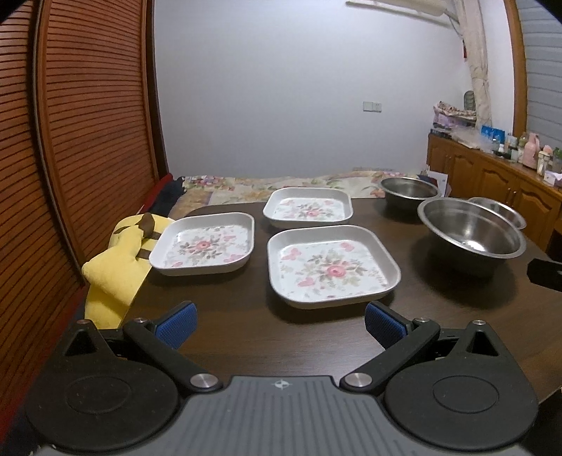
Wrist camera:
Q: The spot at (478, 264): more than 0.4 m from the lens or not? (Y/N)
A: N
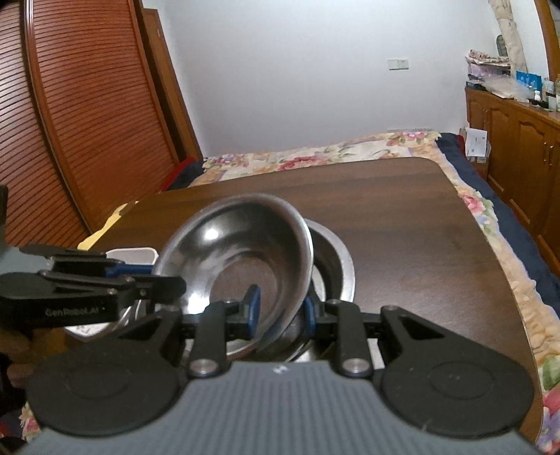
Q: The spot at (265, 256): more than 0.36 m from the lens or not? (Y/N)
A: N
